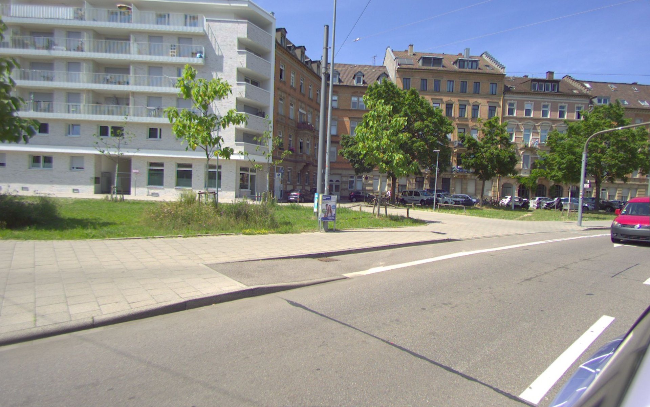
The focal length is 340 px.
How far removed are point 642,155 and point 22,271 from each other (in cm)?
4266

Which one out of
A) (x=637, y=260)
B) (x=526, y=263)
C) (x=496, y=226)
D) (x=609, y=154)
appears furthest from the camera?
(x=609, y=154)

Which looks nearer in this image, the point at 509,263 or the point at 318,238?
the point at 509,263

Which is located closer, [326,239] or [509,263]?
[509,263]

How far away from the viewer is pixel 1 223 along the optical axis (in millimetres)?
9100

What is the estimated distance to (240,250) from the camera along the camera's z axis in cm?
786

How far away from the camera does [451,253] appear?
906cm

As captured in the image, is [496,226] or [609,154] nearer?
[496,226]

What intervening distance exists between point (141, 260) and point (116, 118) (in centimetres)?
3059

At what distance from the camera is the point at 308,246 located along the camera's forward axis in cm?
886

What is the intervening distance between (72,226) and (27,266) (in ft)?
15.4

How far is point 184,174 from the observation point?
36.4 m

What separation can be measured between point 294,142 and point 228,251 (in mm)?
33710

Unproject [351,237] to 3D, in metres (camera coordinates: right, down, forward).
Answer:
(1.01, 1.15, 10.77)

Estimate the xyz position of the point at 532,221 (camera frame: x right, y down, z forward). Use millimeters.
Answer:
(12712, 1268, 20178)

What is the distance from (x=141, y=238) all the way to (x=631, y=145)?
3993 cm

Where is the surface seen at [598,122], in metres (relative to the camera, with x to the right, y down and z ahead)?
(26.07, -6.97, 31.52)

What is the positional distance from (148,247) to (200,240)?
136 centimetres

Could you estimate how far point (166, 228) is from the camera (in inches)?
386

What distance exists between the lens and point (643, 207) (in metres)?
13.5

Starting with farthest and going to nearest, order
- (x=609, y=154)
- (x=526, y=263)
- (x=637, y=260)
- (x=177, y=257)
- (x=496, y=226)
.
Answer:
(x=609, y=154), (x=496, y=226), (x=637, y=260), (x=526, y=263), (x=177, y=257)

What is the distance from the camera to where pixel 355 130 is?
59.0 ft

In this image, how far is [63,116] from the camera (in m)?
31.1
